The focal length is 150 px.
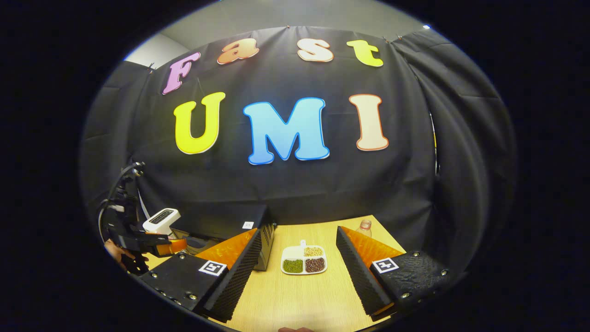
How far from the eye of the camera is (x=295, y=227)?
642 millimetres

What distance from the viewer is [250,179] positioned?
23.47 inches

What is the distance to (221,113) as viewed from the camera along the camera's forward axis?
0.523m

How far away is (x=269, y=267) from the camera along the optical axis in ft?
1.284

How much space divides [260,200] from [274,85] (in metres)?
0.555

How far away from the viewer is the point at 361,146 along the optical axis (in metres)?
0.562

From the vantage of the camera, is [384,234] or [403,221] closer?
[384,234]

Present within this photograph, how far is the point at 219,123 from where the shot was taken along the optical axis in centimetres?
53.3

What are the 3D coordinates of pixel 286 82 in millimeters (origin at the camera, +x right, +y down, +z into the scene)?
(-39, -401, 501)

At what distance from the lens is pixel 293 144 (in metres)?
0.562

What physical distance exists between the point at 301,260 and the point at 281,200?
29.8 cm

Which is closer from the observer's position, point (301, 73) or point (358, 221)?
point (301, 73)

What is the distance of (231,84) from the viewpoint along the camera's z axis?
19.40 inches

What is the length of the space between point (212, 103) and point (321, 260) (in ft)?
2.678

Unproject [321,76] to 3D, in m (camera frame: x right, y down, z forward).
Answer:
(0.109, -0.441, 0.497)

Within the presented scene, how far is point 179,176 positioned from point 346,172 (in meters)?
0.816

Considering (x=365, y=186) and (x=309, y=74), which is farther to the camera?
(x=365, y=186)
